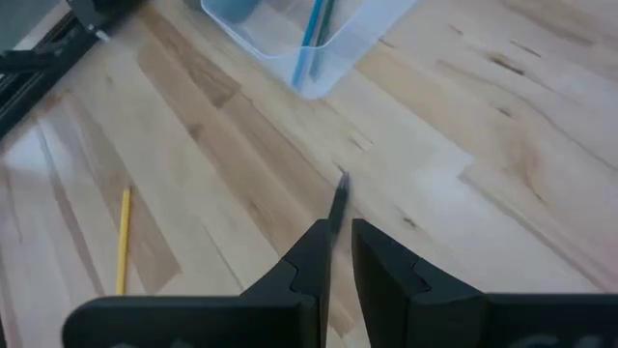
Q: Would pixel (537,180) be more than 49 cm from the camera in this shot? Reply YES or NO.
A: NO
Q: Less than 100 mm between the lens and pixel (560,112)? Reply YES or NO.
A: NO
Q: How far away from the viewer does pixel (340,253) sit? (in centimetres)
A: Estimated at 26.3 cm.
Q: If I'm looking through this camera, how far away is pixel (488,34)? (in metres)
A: The depth is 0.277 m.
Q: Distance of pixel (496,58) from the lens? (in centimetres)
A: Pixel (496,58) sits about 26.8 cm away.
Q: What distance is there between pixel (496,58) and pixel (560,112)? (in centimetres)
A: Looks like 6.8 cm.
